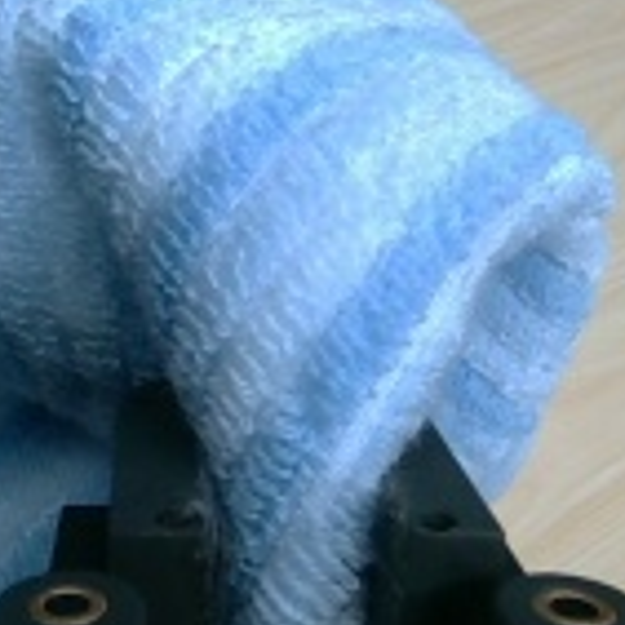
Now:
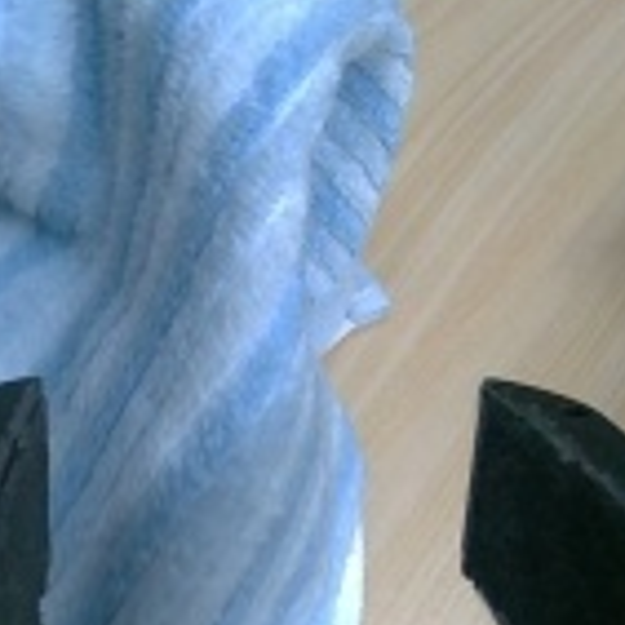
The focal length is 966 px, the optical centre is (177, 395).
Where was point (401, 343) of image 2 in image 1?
out of view
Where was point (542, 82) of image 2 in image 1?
out of view
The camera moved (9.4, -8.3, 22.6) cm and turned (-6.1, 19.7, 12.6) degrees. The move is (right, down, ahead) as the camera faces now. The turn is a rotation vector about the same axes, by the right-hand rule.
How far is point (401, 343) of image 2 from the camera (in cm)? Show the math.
In image 1: out of view, so can't triangulate
Estimated depth ≈ 24.5 cm
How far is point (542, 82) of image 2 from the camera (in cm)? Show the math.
In image 1: out of view, so can't triangulate
Estimated depth ≈ 32.3 cm
